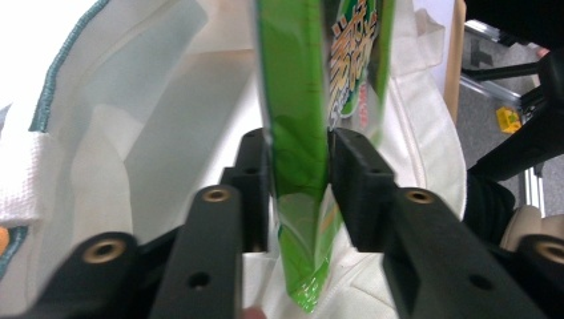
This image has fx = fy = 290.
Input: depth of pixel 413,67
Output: The distance between the lens and pixel 413,67 is 20.5 cm.
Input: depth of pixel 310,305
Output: The distance between the lens and pixel 310,305 is 12.4 cm.
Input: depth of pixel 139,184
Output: The distance between the lens and pixel 139,184 is 20.0 cm.
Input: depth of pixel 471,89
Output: The distance between the lens and pixel 471,89 is 128.7 cm.
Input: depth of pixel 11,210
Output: The distance between the lens and pixel 11,210 is 6.6 cm.
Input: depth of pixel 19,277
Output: The distance between the lens and pixel 19,277 is 7.3 cm.
